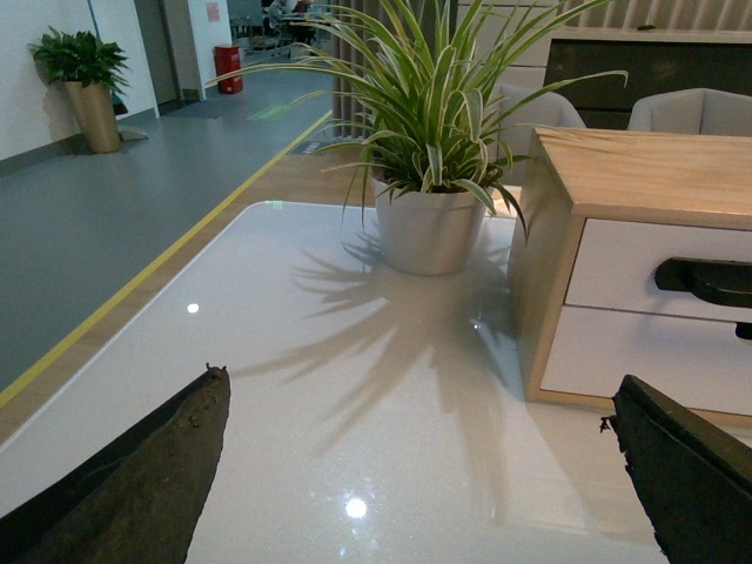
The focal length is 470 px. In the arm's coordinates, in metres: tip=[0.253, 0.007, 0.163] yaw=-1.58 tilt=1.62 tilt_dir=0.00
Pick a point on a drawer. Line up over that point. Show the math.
Drawer: pixel (633, 263)
Where the gripper would land: below the image
Error right in the image ≈ 0.194 m
Error up in the image ≈ 0.251 m
Image right, in the arm's axes = (cos(yaw), sin(yaw)) = (cos(-1.58), sin(-1.58)) = (-0.009, -1.000)
Image up, in the arm's axes = (-sin(yaw), cos(yaw)) = (1.000, -0.009)
Move = error right × image right + error up × image up = 0.194 × (-0.009, -1.000) + 0.251 × (1.000, -0.009) = (0.249, -0.196) m
Target = tip + move = (0.253, 0.007) + (0.249, -0.196) = (0.502, -0.189) m
Distance to move = √(0.249² + (-0.196)²) = 0.317 m
Lined up before the move (within 0.02 m)? 0.317 ≥ 0.02, so no
